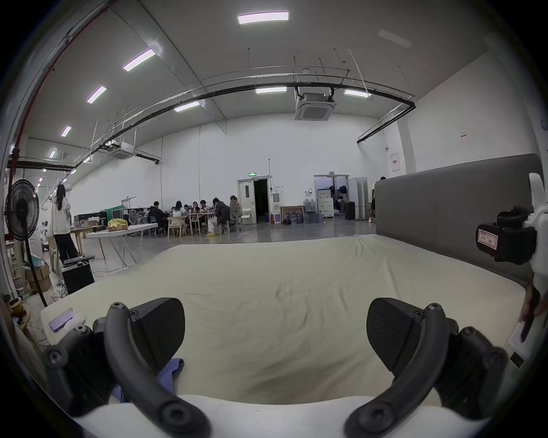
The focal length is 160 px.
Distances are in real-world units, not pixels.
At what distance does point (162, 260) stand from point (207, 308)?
29.97 inches

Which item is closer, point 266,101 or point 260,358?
point 260,358

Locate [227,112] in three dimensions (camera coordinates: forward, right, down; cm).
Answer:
(634.8, -215.7, -499.2)

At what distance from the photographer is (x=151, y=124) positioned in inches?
216.65

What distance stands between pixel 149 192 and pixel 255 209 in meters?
6.25

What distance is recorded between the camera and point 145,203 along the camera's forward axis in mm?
7360

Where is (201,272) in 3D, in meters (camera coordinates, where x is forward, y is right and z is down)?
(0.792, -0.392, 0.285)

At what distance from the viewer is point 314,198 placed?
7198 millimetres

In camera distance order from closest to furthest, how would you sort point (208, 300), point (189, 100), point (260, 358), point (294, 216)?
point (260, 358) < point (208, 300) < point (189, 100) < point (294, 216)

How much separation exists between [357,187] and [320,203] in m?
1.99

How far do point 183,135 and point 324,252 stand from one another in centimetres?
912.6

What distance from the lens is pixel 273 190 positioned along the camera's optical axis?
23.584ft

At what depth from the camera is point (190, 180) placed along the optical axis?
23.679 feet

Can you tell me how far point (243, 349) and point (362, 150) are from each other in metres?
8.84

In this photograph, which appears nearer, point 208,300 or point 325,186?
point 208,300

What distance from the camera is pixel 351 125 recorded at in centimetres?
679.0

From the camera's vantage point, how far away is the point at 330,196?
7.59m

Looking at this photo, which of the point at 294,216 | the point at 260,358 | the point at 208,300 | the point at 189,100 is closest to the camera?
the point at 260,358

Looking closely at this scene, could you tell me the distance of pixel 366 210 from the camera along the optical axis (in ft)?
20.09

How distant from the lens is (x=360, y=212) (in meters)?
6.30

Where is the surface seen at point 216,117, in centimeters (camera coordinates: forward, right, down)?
(579.9, -245.1, -437.8)

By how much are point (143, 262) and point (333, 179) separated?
7891mm

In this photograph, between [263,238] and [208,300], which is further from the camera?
[263,238]
